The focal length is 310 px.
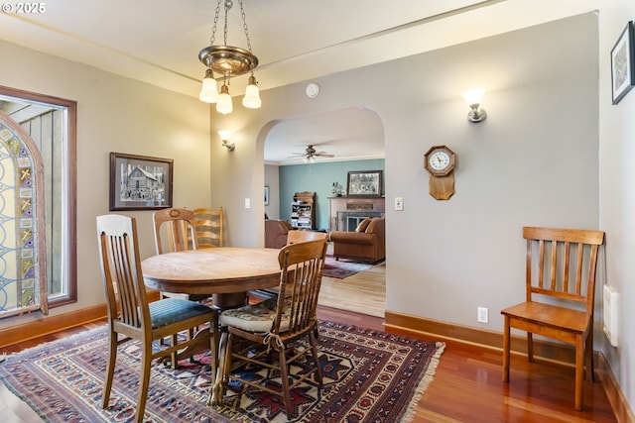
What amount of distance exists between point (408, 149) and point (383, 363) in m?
1.77

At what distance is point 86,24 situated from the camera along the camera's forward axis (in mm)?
2389

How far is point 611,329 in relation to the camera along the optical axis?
5.89 feet

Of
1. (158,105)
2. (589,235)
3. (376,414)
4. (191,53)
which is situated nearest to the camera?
(376,414)

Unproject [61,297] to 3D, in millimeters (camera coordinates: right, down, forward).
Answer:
(-2399, 807, 2938)

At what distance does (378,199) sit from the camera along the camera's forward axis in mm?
9195

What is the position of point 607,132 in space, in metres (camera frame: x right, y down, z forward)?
(1.80, -0.49, 1.95)

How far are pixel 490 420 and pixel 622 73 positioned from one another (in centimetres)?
194

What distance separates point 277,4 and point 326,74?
112 centimetres

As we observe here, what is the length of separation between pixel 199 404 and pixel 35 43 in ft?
10.2

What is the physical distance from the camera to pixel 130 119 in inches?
133

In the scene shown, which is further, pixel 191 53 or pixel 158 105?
pixel 158 105

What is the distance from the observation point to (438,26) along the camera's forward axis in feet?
7.75

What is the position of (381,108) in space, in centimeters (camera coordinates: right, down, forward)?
(60, -96, 293)

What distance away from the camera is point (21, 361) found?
228cm

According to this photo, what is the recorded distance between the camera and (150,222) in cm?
359

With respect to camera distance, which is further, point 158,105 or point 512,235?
point 158,105

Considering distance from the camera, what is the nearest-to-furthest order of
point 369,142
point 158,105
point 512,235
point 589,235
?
point 589,235, point 512,235, point 158,105, point 369,142

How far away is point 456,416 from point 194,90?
13.1ft

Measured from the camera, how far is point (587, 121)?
2.16 m

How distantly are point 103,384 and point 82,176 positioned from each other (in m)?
2.00

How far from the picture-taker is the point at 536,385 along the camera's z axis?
2000mm

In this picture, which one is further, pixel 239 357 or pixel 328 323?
pixel 328 323
